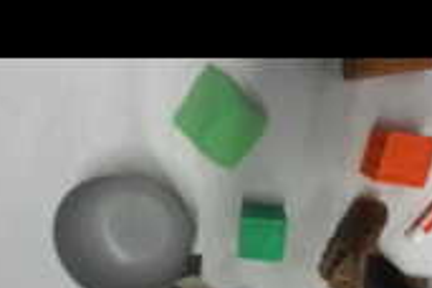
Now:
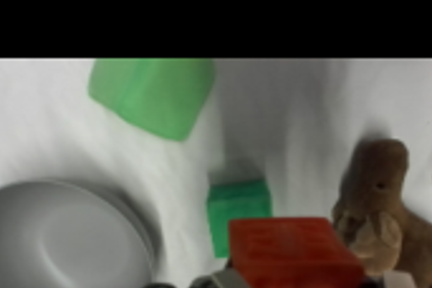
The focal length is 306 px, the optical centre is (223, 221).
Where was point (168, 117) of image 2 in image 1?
[227, 151]
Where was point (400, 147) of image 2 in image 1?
[383, 208]
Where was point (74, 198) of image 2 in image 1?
[140, 191]
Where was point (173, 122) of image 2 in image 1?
[229, 155]
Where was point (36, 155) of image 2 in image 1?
[120, 153]
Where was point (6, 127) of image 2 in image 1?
[104, 129]
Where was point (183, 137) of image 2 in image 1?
[231, 166]
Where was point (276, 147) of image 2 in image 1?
[297, 187]
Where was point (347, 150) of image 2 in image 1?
[347, 200]
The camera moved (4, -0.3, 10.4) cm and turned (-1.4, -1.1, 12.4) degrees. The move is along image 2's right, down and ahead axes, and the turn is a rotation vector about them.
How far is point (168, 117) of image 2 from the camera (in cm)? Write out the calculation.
Same point in image 1: (227, 151)
Lens distortion: small
Without the rotation = (227, 151) rotated by (1.4, 1.1, -12.4) degrees = (217, 143)
Disparity in x = 217 - 168 = 49 px
Pixels from centre = 217 - 223 = -6 px
Depth = (focal length · move right - pixels from centre · move ahead) / disparity = (306 · 4 - (-6) · 10.4) / 49 = (1224 - (-62.4)) / 49 = 1286.4 / 49 = 26.3 cm
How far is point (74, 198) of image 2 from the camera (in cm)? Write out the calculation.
Same point in image 1: (140, 191)
Lens distortion: small
Without the rotation = (140, 191) rotated by (1.4, 1.1, -12.4) degrees = (141, 202)
Disparity in x = 141 - 74 = 67 px
Pixels from centre = 141 - 223 = -82 px
Depth = (focal length · move right - pixels from centre · move ahead) / disparity = (306 · 4 - (-82) · 10.4) / 67 = (1224 - (-852.8)) / 67 = 2076.8 / 67 = 31.0 cm
